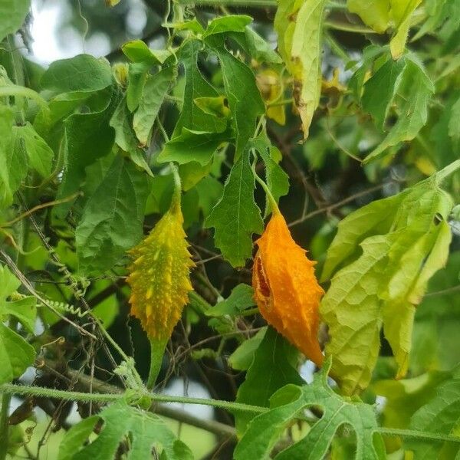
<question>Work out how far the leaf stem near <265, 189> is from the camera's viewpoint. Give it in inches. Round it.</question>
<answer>approximately 18 inches</answer>
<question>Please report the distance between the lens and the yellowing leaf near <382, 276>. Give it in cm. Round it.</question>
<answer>approximately 43 centimeters</answer>
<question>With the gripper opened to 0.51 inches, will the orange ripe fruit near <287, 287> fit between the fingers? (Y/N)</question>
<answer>N</answer>
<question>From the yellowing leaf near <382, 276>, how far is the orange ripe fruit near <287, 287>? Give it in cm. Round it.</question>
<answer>approximately 4 centimeters</answer>
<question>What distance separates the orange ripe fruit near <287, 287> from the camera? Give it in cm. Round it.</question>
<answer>approximately 42 centimeters</answer>
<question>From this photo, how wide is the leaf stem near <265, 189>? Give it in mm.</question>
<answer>approximately 2 millimeters</answer>
